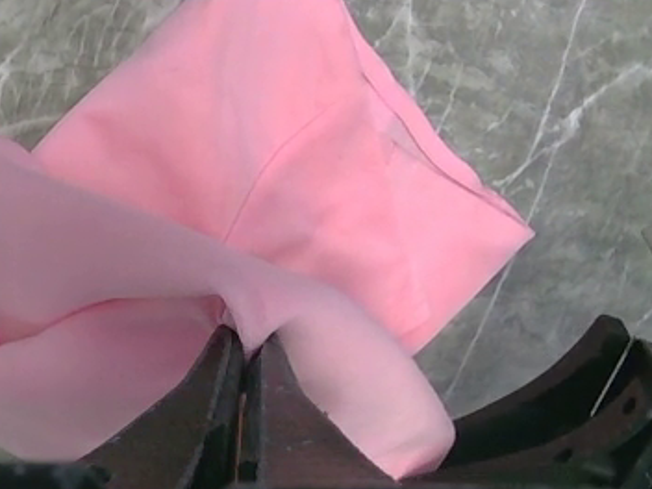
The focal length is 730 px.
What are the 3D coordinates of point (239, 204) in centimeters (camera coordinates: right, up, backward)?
(-3.8, 1.7, -31.9)

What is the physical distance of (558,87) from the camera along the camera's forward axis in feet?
1.473

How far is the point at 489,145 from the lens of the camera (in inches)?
16.47

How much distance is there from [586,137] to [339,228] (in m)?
0.207

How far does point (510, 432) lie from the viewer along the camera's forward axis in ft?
1.113

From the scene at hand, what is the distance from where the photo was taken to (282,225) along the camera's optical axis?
1.097 feet

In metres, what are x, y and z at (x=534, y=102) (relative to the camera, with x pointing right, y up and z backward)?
(0.123, 0.084, -0.437)

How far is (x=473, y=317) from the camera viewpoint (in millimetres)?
430

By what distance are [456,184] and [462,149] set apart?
23 mm

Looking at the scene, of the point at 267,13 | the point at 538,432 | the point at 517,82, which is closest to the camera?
the point at 267,13

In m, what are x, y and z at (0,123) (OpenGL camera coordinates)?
(-0.117, 0.044, -0.255)

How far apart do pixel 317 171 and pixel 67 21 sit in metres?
0.130

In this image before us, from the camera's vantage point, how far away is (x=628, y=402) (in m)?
0.290

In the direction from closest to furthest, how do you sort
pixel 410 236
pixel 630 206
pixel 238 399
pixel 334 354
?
pixel 238 399, pixel 334 354, pixel 410 236, pixel 630 206

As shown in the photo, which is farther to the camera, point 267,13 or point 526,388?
point 526,388

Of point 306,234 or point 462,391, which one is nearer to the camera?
point 306,234

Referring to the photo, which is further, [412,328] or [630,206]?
[630,206]

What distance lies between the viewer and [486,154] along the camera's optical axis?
1.369 ft

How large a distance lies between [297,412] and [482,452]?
26.7 centimetres

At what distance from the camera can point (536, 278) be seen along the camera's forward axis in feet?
1.519

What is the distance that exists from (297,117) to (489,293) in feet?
0.576

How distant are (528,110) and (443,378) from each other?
0.541 ft

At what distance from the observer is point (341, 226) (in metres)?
0.355
